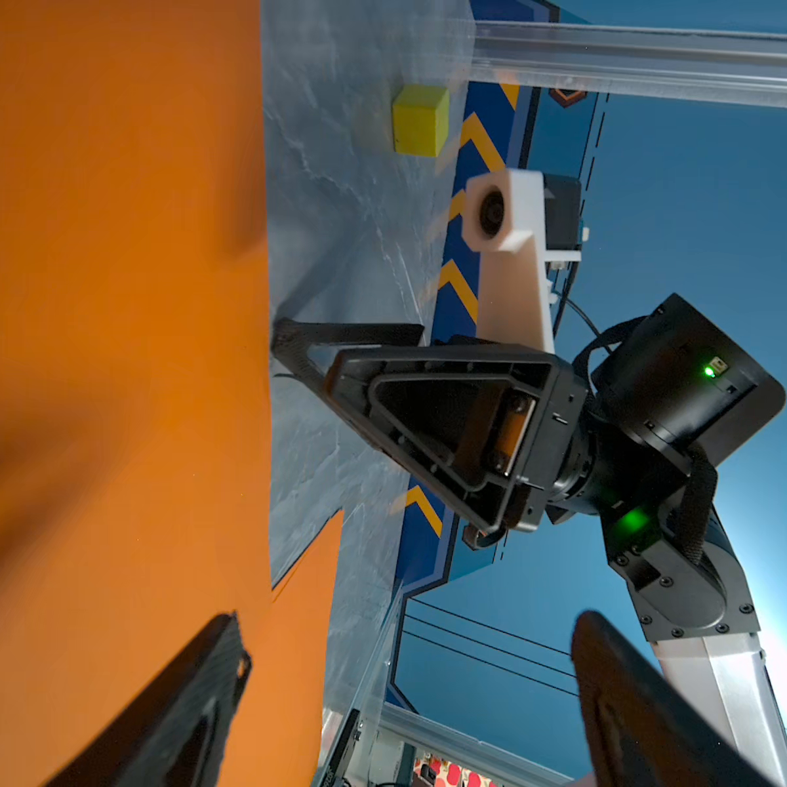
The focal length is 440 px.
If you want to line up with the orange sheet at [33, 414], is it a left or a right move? Pretty sure it's left.
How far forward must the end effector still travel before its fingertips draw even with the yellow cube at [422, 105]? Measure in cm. Something like 25.3 cm.
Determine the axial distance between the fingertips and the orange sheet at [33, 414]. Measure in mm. Looks like 27 mm.
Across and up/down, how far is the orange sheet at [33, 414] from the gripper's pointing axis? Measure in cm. It's 8.8 cm to the left and 3.7 cm up.
